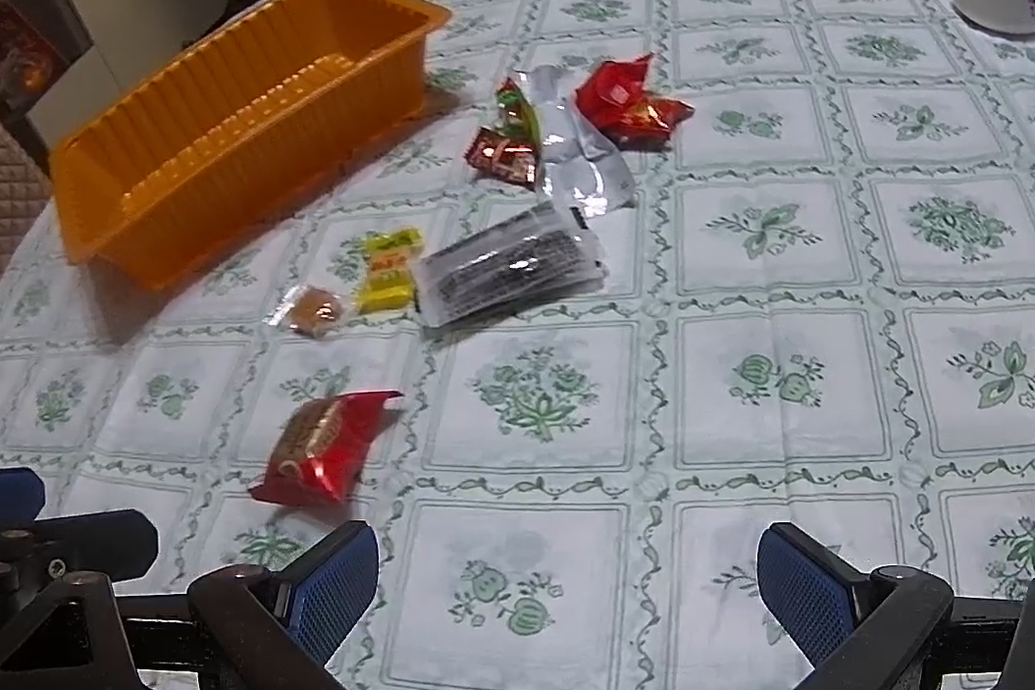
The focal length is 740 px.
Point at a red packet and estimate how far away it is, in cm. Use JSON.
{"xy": [316, 460], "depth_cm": 26.8}
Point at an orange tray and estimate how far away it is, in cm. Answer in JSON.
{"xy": [262, 71], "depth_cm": 52.3}
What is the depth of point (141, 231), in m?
0.365
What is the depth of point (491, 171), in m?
0.398
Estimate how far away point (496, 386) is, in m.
0.311
